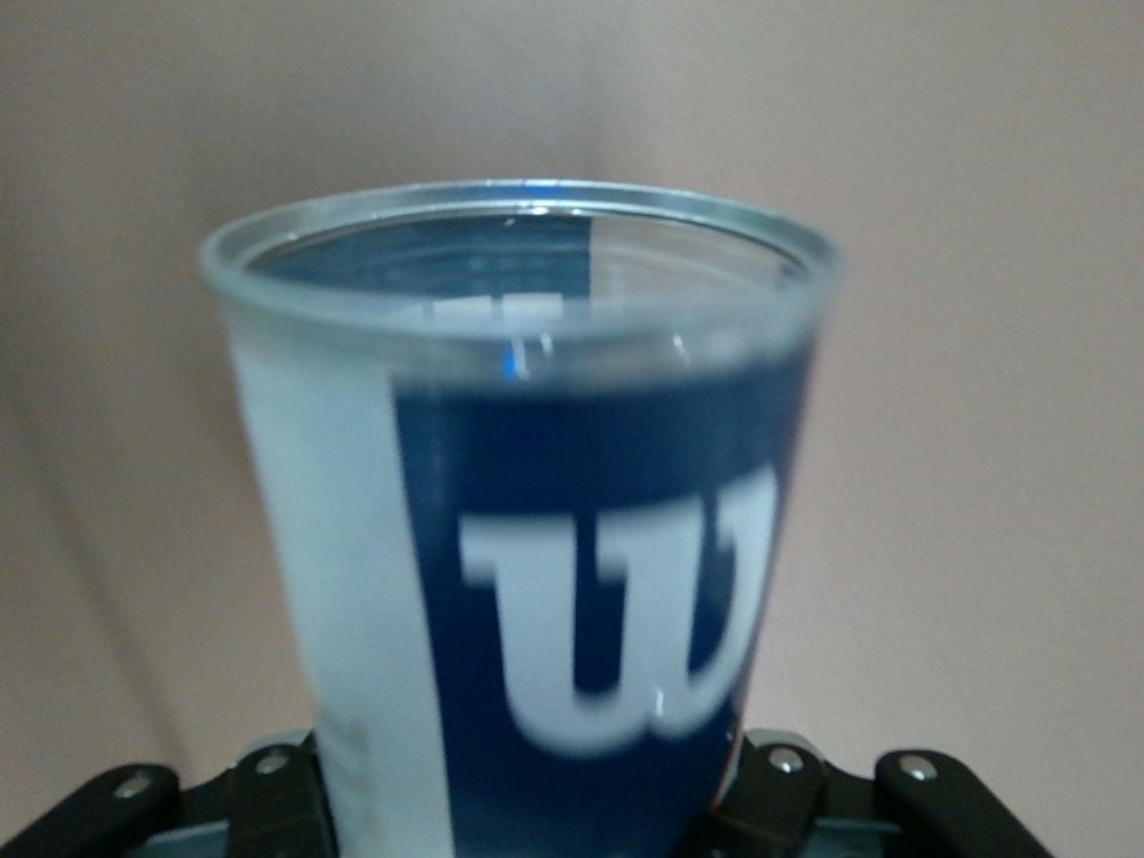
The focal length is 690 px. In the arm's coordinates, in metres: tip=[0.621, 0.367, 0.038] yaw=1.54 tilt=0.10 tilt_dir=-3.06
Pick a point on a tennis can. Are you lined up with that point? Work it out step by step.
Tennis can: pixel (538, 538)
Spot straight below the gripper: (540, 630)
Error right in the picture ≈ 0.008 m
Error up in the picture ≈ 0.048 m
Picture right, in the arm's axes = (cos(yaw), sin(yaw)) = (cos(1.54), sin(1.54)) = (0.031, 1.000)
Picture up, in the arm's axes = (-sin(yaw), cos(yaw)) = (-1.000, 0.031)
Move = error right · picture right + error up · picture up = 0.008 · (0.031, 1.000) + 0.048 · (-1.000, 0.031) = (-0.048, 0.009) m
New position = tip + move = (0.621, 0.367) + (-0.048, 0.009) = (0.573, 0.376) m
Length of the move = √((-0.048)² + 0.009²) = 0.049 m
Lined up (within 0.02 m)? 0.049 ≥ 0.02, so no
